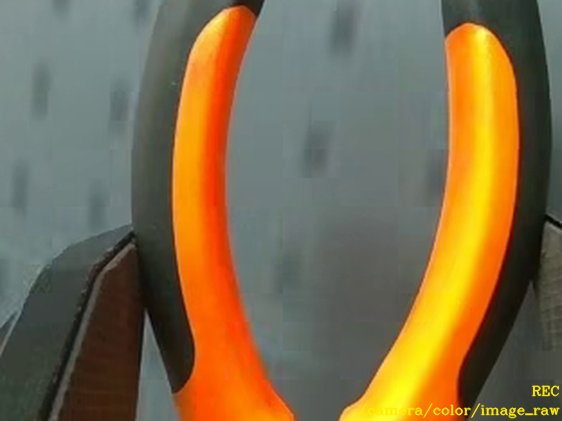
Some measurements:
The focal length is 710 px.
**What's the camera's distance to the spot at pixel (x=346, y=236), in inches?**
From the viewpoint of this photo, the spot at pixel (x=346, y=236) is 5.3 inches away.

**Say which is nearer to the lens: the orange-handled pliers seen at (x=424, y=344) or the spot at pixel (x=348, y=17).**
For the orange-handled pliers seen at (x=424, y=344) versus the spot at pixel (x=348, y=17), closer to the camera is the orange-handled pliers seen at (x=424, y=344).

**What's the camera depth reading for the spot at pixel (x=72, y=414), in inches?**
The distance between the lens and the spot at pixel (x=72, y=414) is 2.6 inches.

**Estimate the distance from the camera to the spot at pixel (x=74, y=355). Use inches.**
The spot at pixel (x=74, y=355) has a depth from the camera of 2.7 inches.

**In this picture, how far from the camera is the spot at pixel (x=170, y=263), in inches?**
The distance from the camera to the spot at pixel (x=170, y=263) is 3.4 inches.

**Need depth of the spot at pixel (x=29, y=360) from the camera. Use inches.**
The camera is separated from the spot at pixel (x=29, y=360) by 2.7 inches.

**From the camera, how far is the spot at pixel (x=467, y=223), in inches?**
The camera is separated from the spot at pixel (x=467, y=223) by 3.4 inches.

